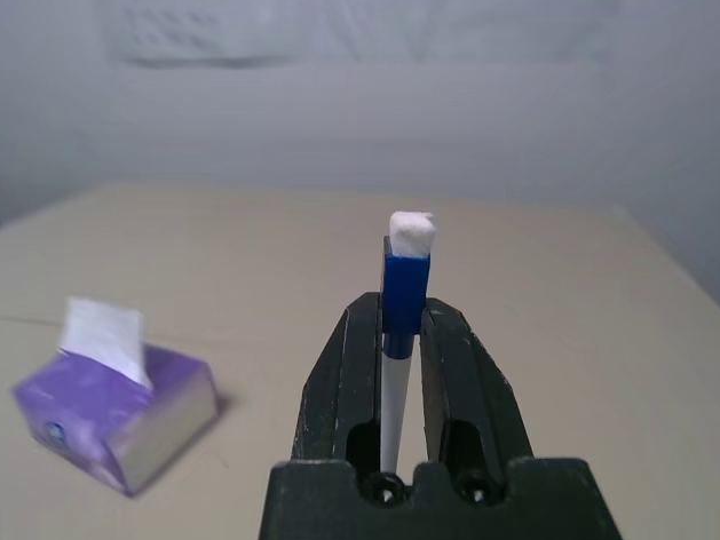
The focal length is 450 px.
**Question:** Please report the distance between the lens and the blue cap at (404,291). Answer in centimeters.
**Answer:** approx. 11.6 cm

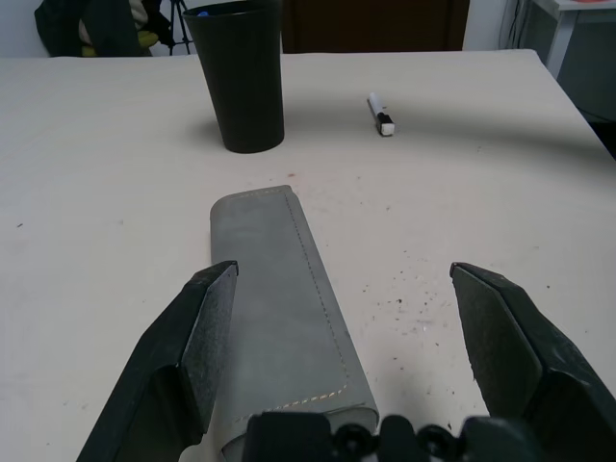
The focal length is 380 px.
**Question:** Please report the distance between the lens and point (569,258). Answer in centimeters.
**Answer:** approx. 21.1 cm

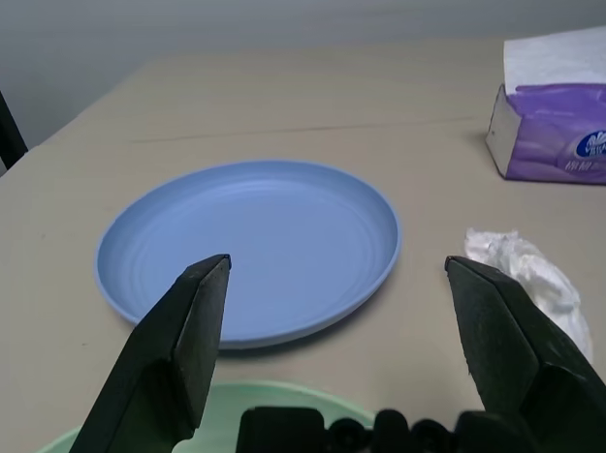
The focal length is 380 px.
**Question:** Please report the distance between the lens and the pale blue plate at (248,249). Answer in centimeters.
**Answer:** approx. 26.1 cm

